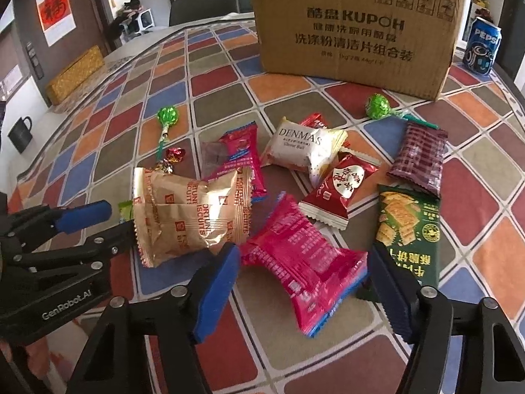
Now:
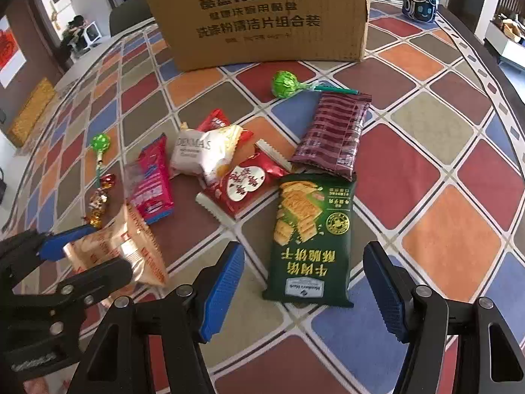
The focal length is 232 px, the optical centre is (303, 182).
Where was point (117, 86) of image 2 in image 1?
[185, 70]
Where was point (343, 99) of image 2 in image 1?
[426, 130]
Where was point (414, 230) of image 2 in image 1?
[481, 249]
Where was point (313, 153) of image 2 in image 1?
[409, 170]
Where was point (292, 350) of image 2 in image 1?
[377, 350]
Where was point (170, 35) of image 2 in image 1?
[264, 32]
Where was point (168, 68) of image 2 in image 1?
[246, 66]
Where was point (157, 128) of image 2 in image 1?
[238, 117]
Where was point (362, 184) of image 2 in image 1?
[444, 204]
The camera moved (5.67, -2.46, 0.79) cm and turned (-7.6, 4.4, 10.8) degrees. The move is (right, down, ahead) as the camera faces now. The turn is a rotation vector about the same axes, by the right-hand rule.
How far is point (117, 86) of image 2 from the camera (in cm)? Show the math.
In image 1: (185, 70)
Lens distortion: too large to triangulate
Depth ≈ 27.6 cm
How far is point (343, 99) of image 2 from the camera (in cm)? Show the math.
In image 1: (426, 130)
Lens distortion: too large to triangulate
Depth ≈ 19.0 cm
